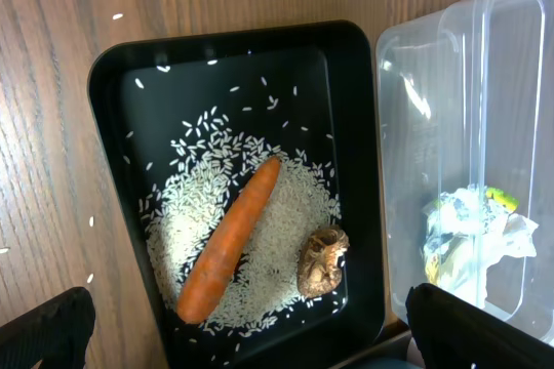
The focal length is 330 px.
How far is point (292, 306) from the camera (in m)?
0.300
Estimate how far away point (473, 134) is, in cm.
34.1
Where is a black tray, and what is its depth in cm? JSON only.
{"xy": [312, 56], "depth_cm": 25.7}
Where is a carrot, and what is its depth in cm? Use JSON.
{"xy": [211, 273], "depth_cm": 23.5}
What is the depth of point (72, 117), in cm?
20.4
